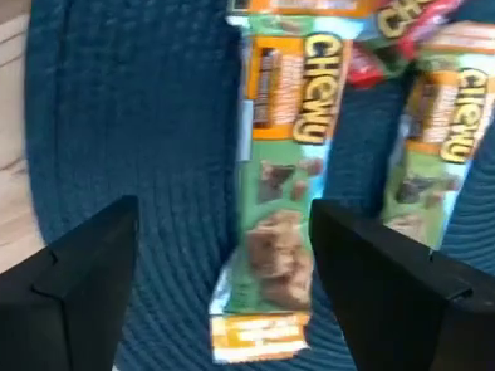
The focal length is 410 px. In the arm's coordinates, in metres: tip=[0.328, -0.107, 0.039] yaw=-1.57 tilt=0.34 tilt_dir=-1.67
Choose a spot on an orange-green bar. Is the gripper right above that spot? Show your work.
Orange-green bar: pixel (284, 164)
Going straight down, the gripper lands at: (188, 164)
Offset right in the picture ≈ 0.028 m
Offset up in the picture ≈ 0.002 m
Picture right, in the arm's axes = (cos(yaw), sin(yaw)) = (cos(-1.57), sin(-1.57)) = (0.001, -1.000)
Picture up, in the arm's axes = (-sin(yaw), cos(yaw)) = (1.000, 0.001)
Move = offset right · picture right + offset up · picture up = 0.028 · (0.001, -1.000) + 0.002 · (1.000, 0.001) = (0.002, -0.028) m
New position = tip + move = (0.328, -0.107) + (0.002, -0.028) = (0.330, -0.135) m
Distance to move = √(0.002² + (-0.028)²) = 0.028 m
Lined up (within 0.02 m)? 0.028 ≥ 0.02, so no
